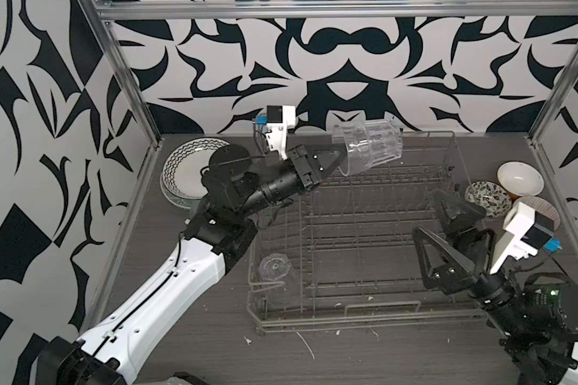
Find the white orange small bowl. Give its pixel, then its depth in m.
(514, 176), 1.090 m
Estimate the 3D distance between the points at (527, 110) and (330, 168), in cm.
84.8
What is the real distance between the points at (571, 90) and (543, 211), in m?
0.363
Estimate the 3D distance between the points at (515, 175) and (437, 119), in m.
0.285
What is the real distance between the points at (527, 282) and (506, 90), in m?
0.784
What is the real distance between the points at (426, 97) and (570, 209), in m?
0.507
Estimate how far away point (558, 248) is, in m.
0.466
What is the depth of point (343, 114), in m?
1.227
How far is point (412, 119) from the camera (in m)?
1.245
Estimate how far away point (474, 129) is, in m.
1.275
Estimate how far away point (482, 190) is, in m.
1.064
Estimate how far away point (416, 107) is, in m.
1.204
